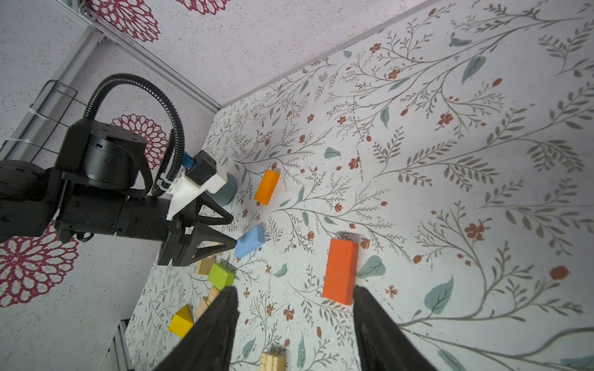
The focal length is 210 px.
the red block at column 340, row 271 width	3.2 cm.
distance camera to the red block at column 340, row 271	22.3 cm.
